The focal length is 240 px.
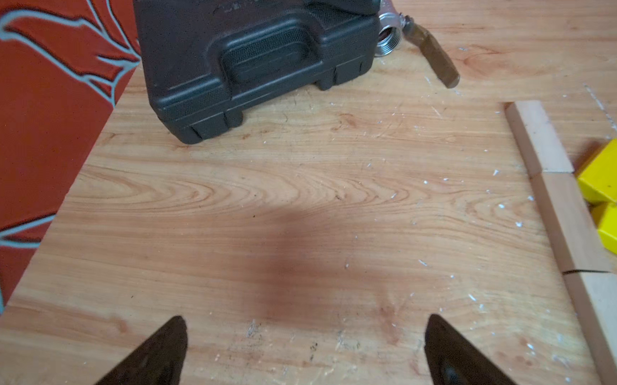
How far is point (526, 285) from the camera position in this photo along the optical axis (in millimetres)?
184

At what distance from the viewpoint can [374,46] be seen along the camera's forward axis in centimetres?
24.8

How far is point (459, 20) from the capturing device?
0.316 m

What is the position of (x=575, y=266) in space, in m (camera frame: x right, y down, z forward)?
(0.193, 0.051, 0.176)

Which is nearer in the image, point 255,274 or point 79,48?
point 255,274

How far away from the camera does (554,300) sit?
0.179 m

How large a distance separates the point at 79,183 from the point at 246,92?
20.6 centimetres

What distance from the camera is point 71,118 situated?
27.1 centimetres

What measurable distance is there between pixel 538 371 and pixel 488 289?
51 mm

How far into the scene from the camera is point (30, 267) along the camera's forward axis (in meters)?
0.219

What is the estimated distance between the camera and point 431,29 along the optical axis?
31.3 centimetres

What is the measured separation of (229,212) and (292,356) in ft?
0.408

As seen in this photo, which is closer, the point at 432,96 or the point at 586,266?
the point at 586,266

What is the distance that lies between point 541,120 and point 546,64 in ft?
0.327

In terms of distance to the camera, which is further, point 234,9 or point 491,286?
point 234,9

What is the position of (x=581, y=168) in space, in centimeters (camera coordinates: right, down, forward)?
(24.0, -2.0, 21.4)

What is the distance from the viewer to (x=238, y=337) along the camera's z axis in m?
0.182
